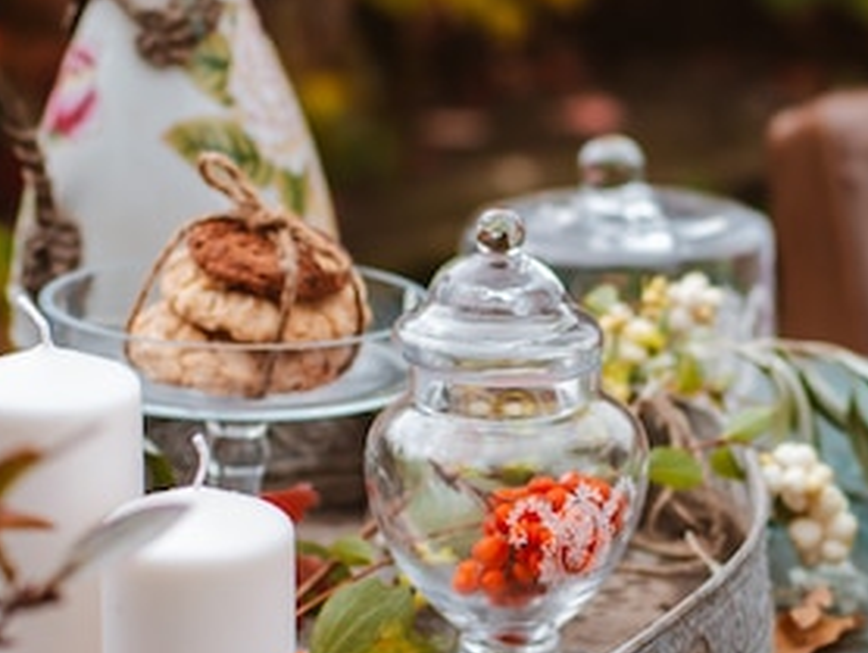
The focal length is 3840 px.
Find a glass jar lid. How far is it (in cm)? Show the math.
Position in the image: (638, 220)
Endpoints: (504, 201), (772, 242)
Size in pixels = sqrt((772 - 504)^2 + (242 - 201)^2) = 271 px
Real size: about 12.9 cm
Distance = focal length * real size / size in pixels = 3840 * 12.9 / 271 = 182.8 cm
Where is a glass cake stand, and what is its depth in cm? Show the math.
Position in the image: (235, 367)
Endpoints: (39, 329), (401, 388)
Size in pixels = sqrt((401 - 39)^2 + (388 - 329)^2) = 367 px
Real size: about 15.1 cm
Distance = focal length * real size / size in pixels = 3840 * 15.1 / 367 = 158.0 cm
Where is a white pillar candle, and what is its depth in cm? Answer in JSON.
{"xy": [70, 501], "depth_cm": 140.4}
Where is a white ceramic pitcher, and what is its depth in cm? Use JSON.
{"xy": [170, 54], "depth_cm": 170.1}
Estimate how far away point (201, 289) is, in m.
1.572
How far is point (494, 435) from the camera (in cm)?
147.3
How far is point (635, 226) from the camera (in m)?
1.820
